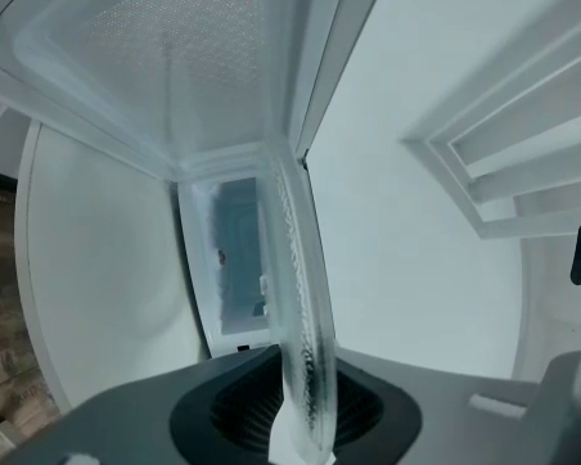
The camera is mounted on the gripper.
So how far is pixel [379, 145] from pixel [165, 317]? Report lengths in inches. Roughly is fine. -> 36 inches.
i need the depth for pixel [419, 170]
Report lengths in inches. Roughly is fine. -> 31 inches.
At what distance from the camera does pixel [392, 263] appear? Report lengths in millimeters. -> 710 millimeters.
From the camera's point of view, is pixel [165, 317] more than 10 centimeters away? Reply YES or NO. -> YES.
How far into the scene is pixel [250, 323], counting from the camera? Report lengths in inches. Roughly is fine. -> 13 inches.
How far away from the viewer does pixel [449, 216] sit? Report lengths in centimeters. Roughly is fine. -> 77 centimeters.
